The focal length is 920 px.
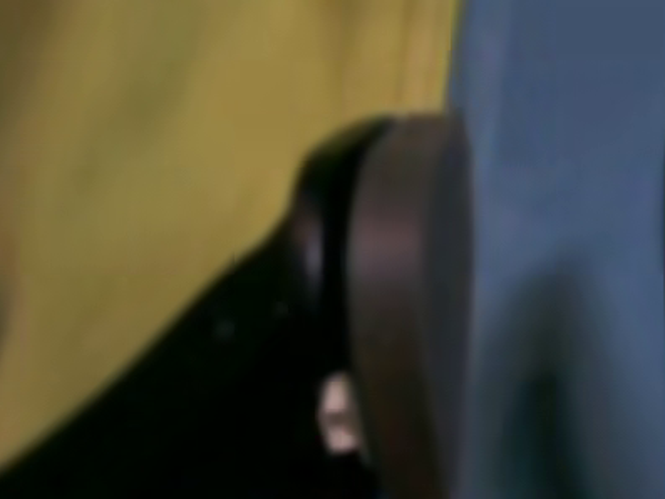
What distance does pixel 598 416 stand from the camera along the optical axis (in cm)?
15.2

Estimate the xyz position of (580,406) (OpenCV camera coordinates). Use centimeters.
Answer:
(4.3, 2.7, 15.3)

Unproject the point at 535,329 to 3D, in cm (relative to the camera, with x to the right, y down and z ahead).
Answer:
(3.6, 1.4, 15.8)

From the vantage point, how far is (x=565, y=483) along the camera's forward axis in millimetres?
156

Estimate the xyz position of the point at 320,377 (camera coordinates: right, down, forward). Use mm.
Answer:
(0, 12, 90)

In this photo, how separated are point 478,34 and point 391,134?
74mm

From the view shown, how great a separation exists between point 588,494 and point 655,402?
0.021m

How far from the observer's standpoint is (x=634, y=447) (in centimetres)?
14.8

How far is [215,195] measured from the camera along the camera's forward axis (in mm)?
196

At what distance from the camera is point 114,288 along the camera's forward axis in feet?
0.661

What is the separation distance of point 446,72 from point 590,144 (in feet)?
0.101

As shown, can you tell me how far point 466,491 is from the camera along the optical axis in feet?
0.550

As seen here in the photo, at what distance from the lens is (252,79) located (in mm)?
191

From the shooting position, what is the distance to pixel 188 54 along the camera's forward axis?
198mm

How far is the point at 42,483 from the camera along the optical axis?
70 millimetres
